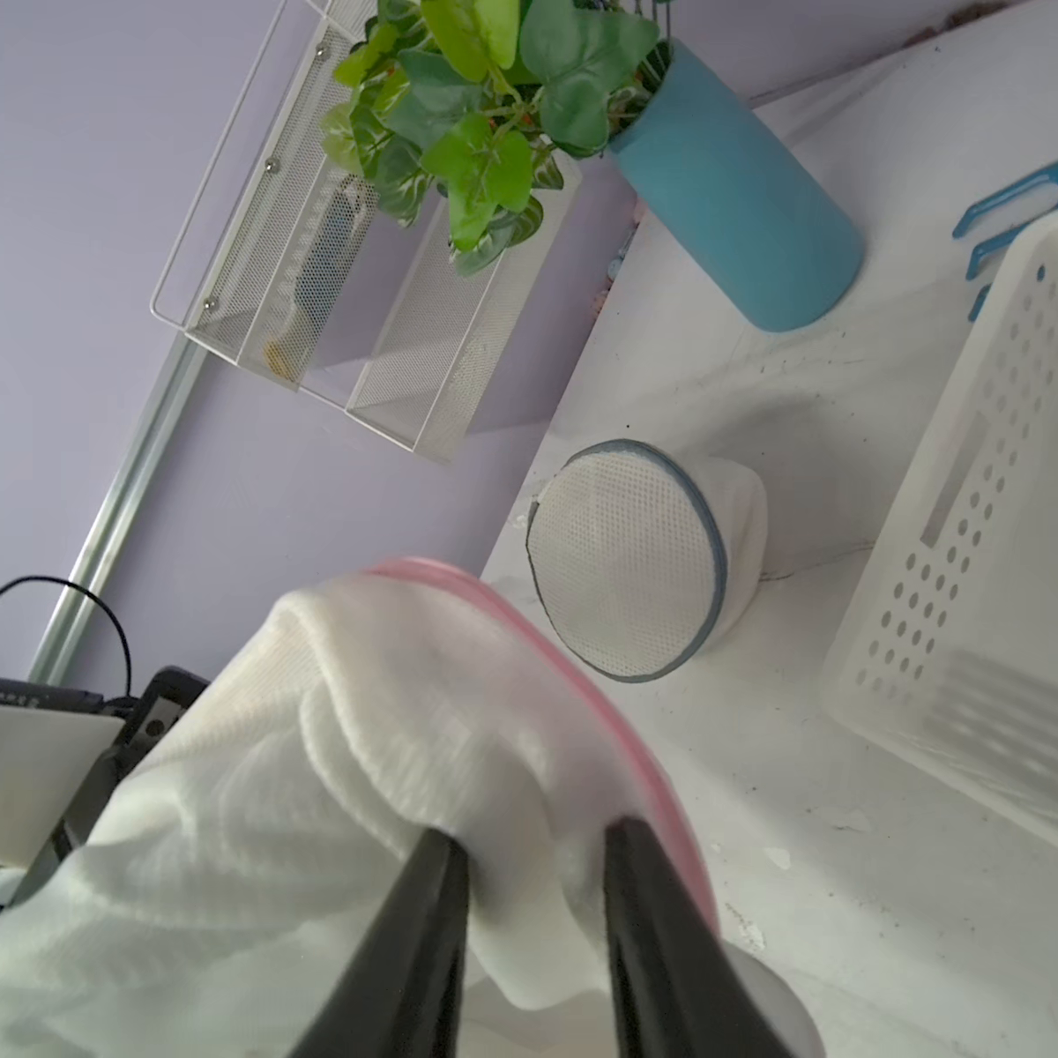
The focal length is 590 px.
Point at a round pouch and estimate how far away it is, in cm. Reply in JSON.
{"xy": [629, 558], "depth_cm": 40.6}
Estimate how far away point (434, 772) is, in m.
0.095
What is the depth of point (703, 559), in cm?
38.6
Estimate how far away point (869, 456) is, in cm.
40.9
